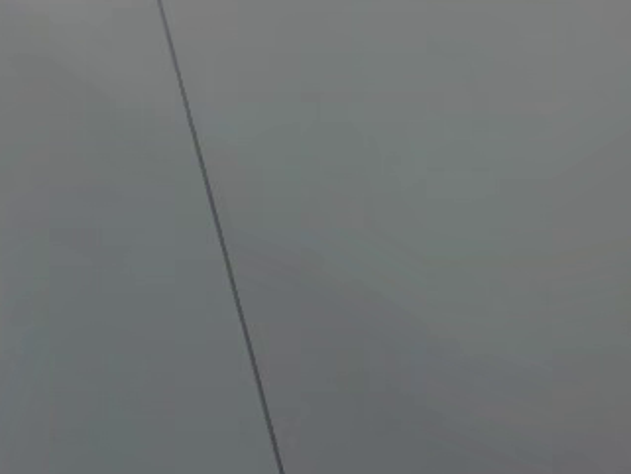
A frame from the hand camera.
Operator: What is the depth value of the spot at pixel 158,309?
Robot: approximately 0.792 m
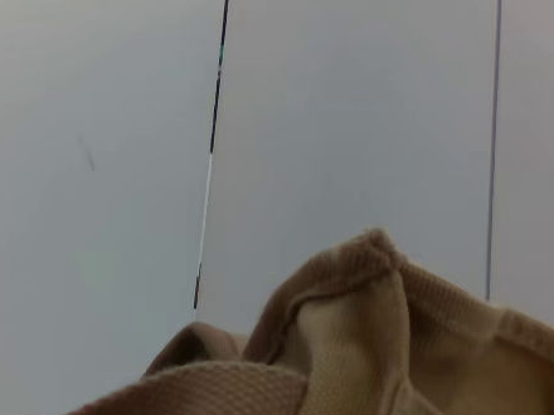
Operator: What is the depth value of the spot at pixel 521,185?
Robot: approximately 0.637 m
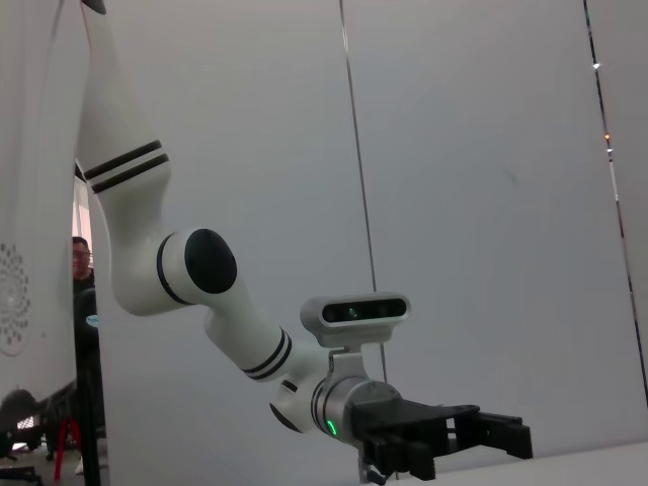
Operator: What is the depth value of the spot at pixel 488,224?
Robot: approximately 0.946 m
